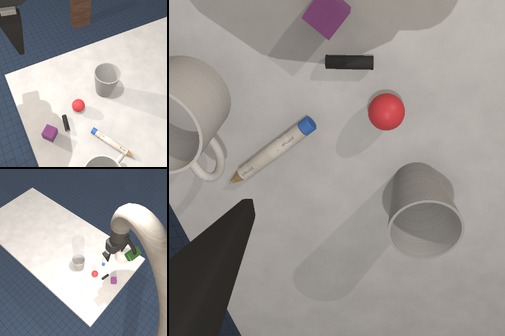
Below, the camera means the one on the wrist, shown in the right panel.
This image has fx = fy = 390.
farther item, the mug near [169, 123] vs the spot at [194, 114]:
The mug near [169, 123].
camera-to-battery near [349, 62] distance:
40.1 cm.
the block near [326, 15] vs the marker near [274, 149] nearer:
The block.
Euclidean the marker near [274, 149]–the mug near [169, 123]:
12.4 cm.
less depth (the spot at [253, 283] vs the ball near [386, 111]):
The ball near [386, 111].
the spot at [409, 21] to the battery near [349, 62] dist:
7.3 cm.
